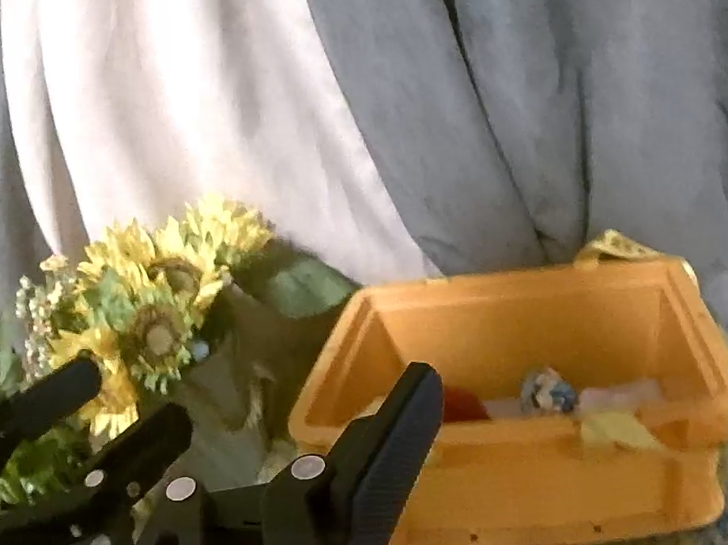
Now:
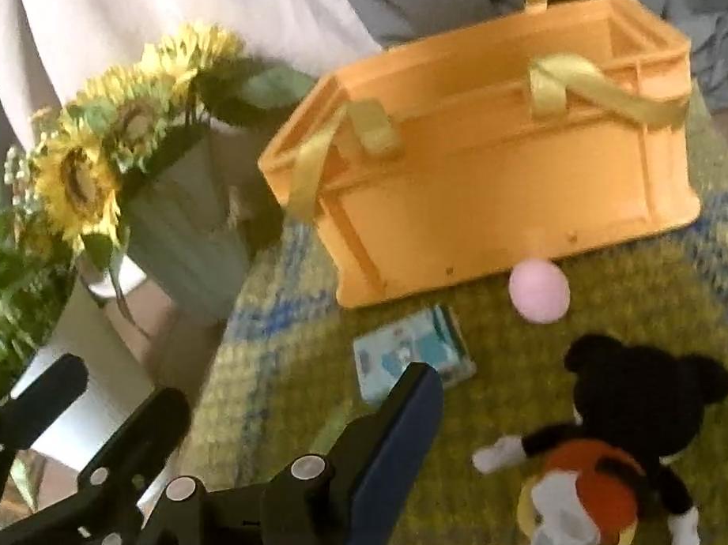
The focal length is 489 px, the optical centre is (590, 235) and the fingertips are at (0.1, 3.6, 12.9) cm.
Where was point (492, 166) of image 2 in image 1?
[527, 456]
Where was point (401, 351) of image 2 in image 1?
out of view
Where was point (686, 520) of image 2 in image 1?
out of view
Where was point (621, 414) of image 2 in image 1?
out of view
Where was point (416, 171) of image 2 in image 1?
[453, 448]
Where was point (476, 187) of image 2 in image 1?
[508, 471]
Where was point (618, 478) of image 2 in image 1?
out of view
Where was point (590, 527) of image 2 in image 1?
out of view
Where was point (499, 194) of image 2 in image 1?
[530, 480]
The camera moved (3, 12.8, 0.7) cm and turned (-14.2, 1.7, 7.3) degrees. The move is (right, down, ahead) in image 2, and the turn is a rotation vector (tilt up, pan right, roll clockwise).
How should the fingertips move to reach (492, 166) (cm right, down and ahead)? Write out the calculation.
Match in image 1: (527, 456)
Lens distortion: too large to triangulate
Depth by eye ≈ 30.6 cm
Right of the camera ≈ -6.3 cm
Down from the camera ≈ -4.4 cm
Offset = (right, down, depth) − fingertips = (-6.3, -4.4, 30.6) − (0.1, 3.6, 12.9) = (-6.4, -8.0, 17.7) cm
Is that point where the fingertips would close? no
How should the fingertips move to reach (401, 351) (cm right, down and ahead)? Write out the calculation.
Match in image 1: out of view, so can't triangulate
Depth by eye ≈ 27.6 cm
Right of the camera ≈ -11.5 cm
Down from the camera ≈ 7.1 cm
Offset = (right, down, depth) − fingertips = (-11.5, 7.1, 27.6) − (0.1, 3.6, 12.9) = (-11.6, 3.5, 14.7) cm
Is that point where the fingertips would close? no
